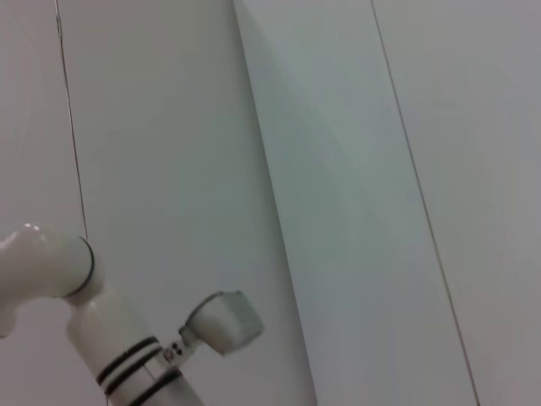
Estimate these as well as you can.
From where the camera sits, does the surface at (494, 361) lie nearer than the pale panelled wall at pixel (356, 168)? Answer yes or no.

Yes.

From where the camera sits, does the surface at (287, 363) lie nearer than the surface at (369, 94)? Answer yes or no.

No.

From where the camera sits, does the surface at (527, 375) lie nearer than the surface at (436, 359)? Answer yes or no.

Yes.

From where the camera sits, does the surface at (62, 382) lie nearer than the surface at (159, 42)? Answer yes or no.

Yes.

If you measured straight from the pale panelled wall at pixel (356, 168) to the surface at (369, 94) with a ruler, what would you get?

Around 11.2 cm.

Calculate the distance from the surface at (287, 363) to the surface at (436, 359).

Around 38.2 cm.

